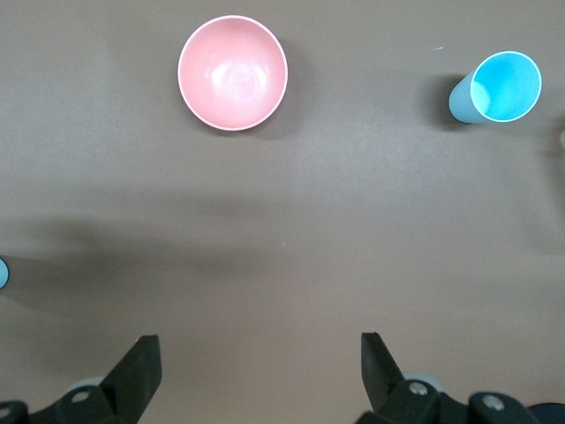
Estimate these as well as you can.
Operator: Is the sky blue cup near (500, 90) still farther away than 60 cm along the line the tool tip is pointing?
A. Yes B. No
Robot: B
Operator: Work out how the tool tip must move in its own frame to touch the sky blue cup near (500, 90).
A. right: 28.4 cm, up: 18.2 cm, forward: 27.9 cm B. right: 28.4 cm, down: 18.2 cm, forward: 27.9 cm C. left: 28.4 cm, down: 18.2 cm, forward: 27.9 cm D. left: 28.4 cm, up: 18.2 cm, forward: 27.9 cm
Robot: A
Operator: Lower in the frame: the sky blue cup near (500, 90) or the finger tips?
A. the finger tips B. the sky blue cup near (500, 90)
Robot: A
